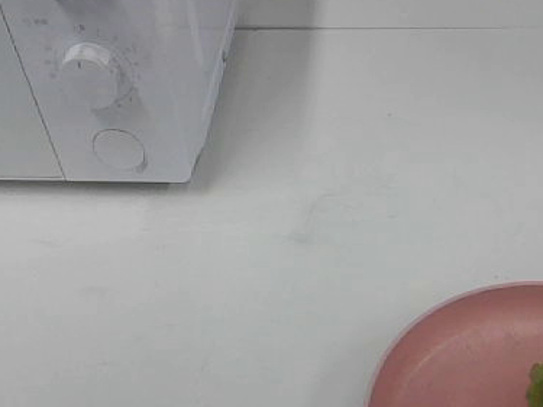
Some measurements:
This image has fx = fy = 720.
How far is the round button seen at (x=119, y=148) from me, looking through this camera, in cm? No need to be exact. 50 cm
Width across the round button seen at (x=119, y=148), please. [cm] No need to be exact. 3 cm
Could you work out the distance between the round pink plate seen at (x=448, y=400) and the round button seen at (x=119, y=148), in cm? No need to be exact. 28 cm
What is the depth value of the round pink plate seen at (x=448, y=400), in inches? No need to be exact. 16 in
